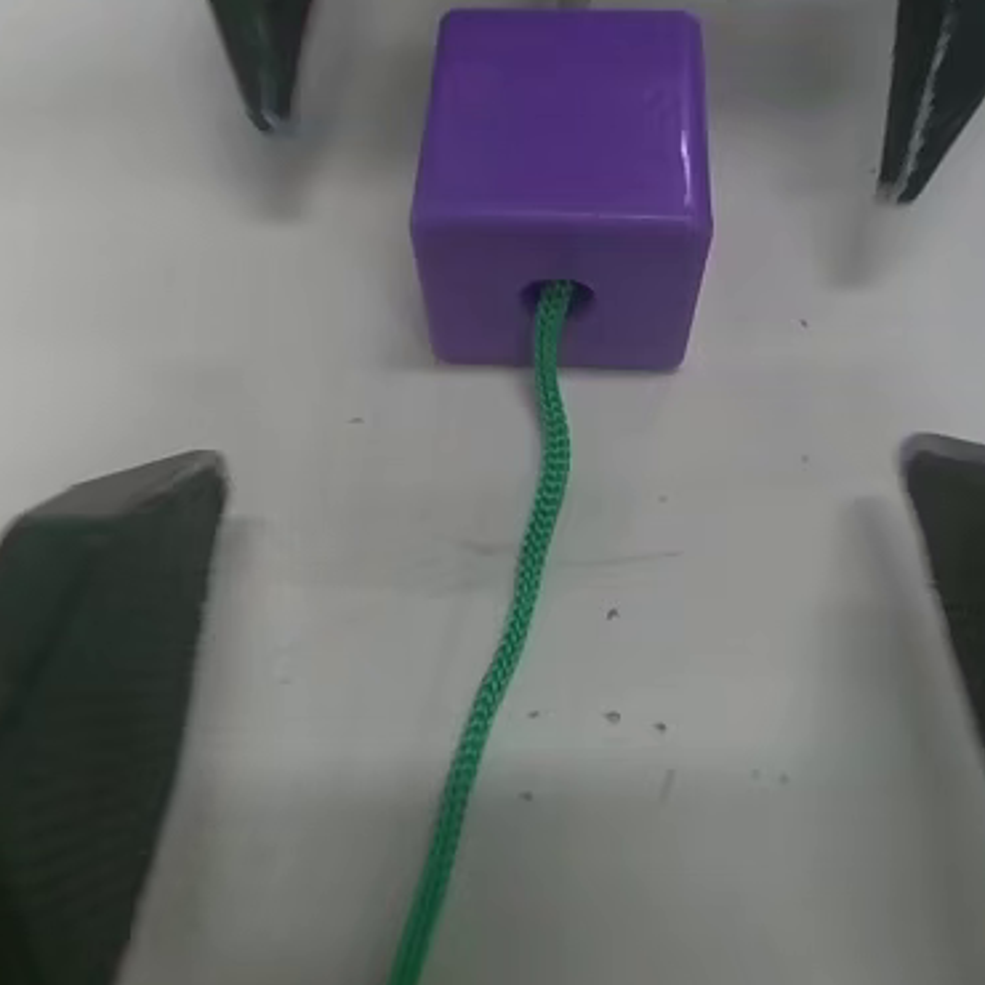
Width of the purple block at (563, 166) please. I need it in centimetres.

2.6 cm

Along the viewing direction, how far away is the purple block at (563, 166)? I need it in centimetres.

9.6 cm

